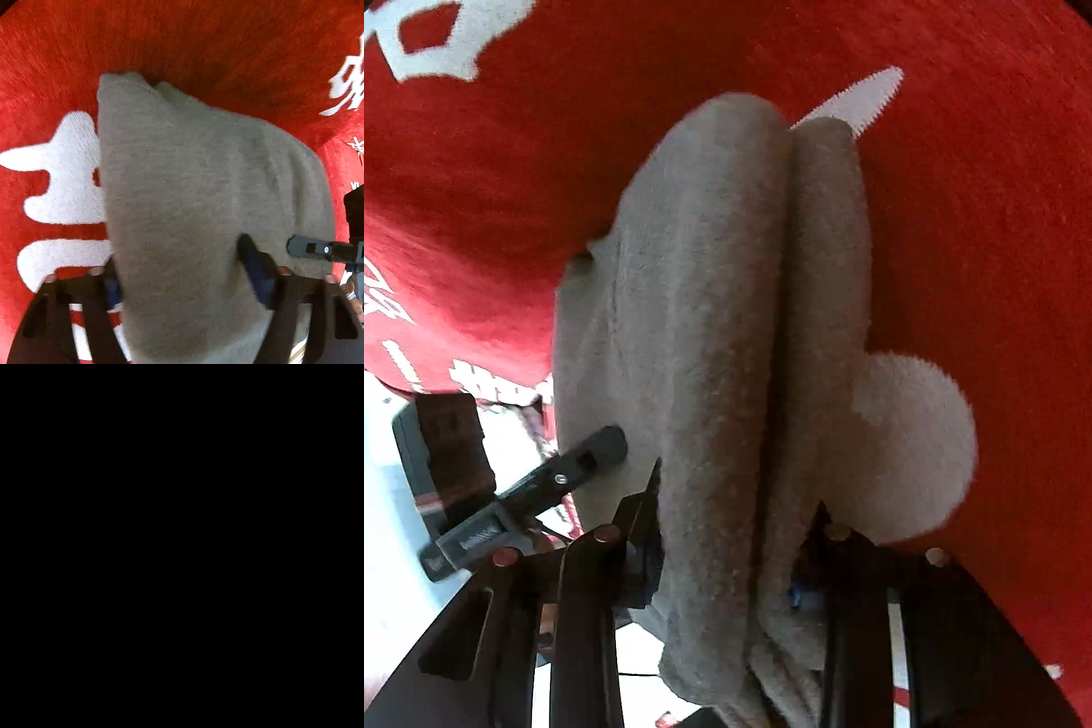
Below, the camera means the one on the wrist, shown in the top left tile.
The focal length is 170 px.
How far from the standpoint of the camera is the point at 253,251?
9.2 centimetres

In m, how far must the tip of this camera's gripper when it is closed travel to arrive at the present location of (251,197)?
0.058

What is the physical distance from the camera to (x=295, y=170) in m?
0.158

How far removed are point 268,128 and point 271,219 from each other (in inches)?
3.70

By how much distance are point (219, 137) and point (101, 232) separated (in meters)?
0.119

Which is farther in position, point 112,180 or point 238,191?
point 238,191

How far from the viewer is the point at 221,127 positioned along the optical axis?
0.461 ft

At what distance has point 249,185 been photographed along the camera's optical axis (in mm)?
133

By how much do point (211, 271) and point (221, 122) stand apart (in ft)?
0.392

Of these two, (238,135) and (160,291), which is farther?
(238,135)

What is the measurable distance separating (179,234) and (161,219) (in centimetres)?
1.3

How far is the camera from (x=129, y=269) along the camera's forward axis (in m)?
0.079

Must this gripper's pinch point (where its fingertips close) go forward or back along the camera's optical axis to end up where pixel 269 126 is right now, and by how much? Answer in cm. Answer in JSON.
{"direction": "forward", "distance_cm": 3.1}

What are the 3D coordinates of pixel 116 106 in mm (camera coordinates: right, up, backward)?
(-43, 49, -99)

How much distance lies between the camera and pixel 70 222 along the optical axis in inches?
4.34

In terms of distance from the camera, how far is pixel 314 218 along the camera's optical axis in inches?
5.93

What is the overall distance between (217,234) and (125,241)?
5.7cm

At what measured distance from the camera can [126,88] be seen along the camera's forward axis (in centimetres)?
10.4

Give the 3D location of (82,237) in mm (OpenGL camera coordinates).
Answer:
(-77, -42, -111)

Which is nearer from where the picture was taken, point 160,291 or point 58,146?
point 160,291

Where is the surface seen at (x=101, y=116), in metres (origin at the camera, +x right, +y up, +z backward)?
(-0.054, 0.044, -0.100)

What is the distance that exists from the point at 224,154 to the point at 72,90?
15.1 centimetres

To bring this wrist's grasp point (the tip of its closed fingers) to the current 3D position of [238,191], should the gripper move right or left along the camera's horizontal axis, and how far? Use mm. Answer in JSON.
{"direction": "right", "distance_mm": 37}

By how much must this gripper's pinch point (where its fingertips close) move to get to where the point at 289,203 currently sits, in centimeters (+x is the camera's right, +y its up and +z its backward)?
(10.2, 2.1, -1.9)

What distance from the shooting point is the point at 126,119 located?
99 mm
